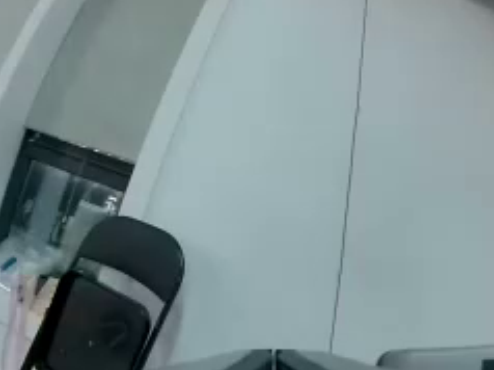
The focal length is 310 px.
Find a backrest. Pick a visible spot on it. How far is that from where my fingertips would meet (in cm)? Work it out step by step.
Where the fingertips would meet: pixel (292, 339), depth ≈ 11.0 cm
Backrest: pixel (125, 244), depth ≈ 103.6 cm
Forward = object depth - fingertip depth = 103.6 - 11.0 = 92.6 cm
Right of the fingertips ≈ -51.9 cm
Down from the fingertips ≈ 11.7 cm
Total distance = sqrt(forward^2 + right^2 + down^2) = sqrt(92.6^2 + (-51.9)^2 + 11.7^2) = 106.8 cm
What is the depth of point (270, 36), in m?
1.239
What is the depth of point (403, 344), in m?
1.097
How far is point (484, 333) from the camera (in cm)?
111.3
